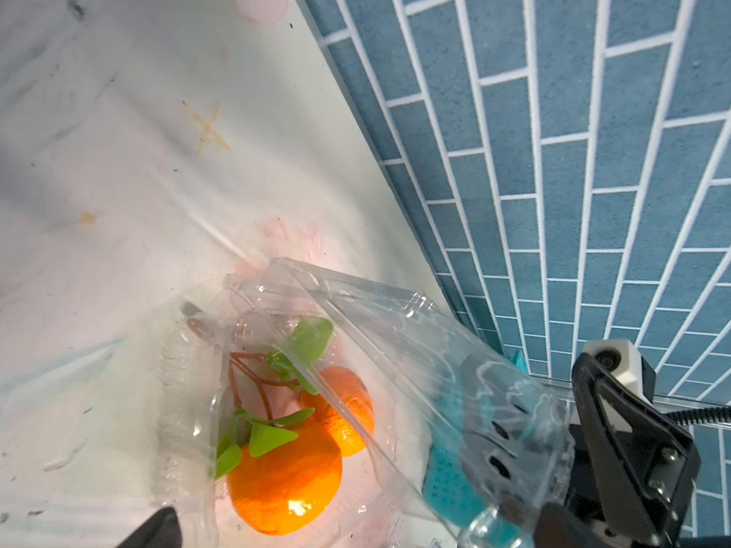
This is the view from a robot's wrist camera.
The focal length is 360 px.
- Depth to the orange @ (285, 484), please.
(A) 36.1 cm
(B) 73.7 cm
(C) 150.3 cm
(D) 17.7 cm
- D
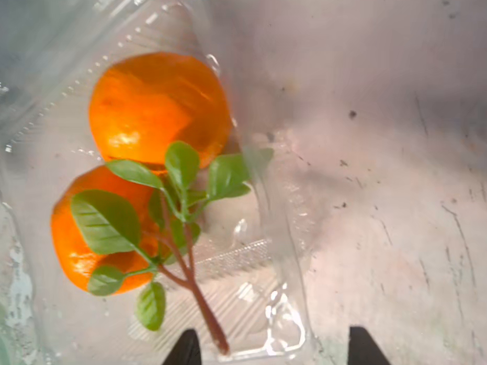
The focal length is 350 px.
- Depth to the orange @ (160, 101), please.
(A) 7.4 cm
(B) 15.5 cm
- B
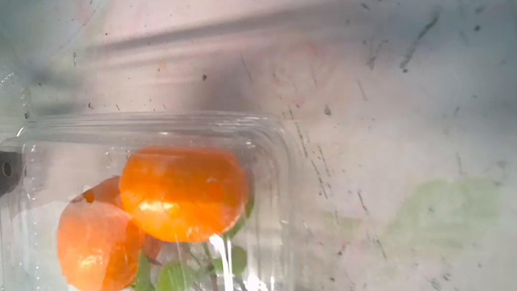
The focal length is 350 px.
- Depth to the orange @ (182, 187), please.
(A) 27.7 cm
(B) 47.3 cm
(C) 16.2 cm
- C
